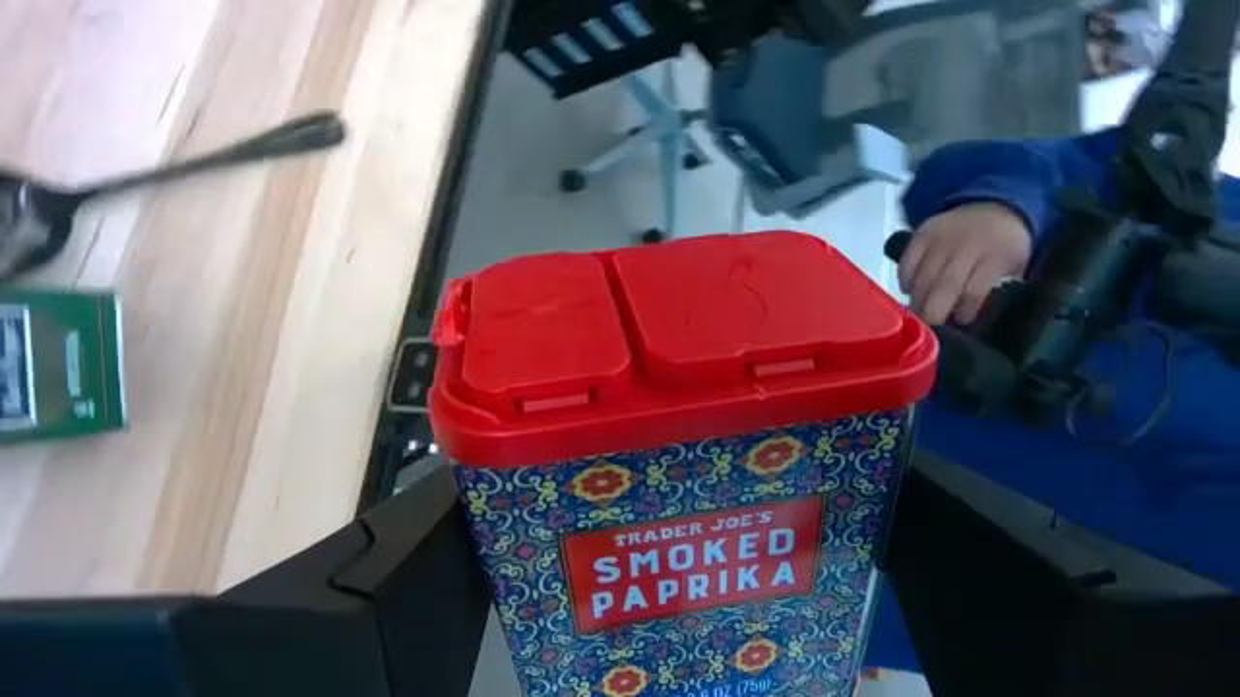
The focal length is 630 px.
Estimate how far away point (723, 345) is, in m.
0.073
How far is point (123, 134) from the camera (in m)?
0.281
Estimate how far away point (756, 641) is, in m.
0.096
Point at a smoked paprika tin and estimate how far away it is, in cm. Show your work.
Location: (677, 446)
Opposite edges: (454, 464), (903, 464)
Size in the image = 903 - 454 = 449 px
Physical size: about 5.7 cm
Depth = focal length * physical size / size in the image = 630 * 5.7 / 449 = 8.0 cm
